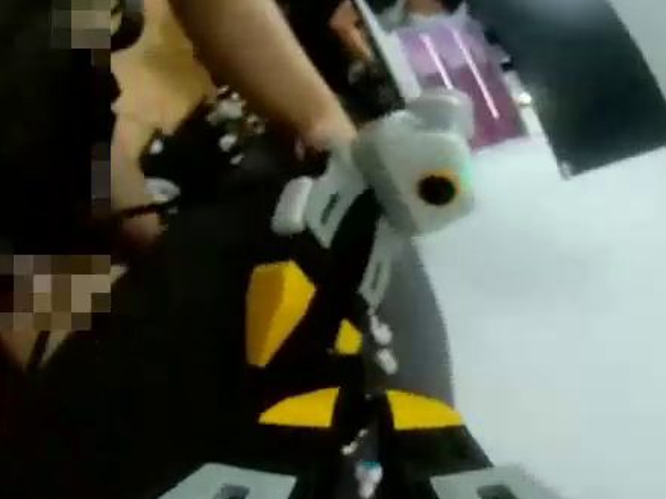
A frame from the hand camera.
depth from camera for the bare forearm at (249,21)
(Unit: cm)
20.1 centimetres

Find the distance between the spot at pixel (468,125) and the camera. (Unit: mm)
185 millimetres

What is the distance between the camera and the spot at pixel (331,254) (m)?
0.165 metres

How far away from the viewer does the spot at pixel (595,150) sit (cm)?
47.9 centimetres

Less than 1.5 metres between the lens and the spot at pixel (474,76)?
yes

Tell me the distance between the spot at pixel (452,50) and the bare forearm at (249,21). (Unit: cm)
63.6 centimetres

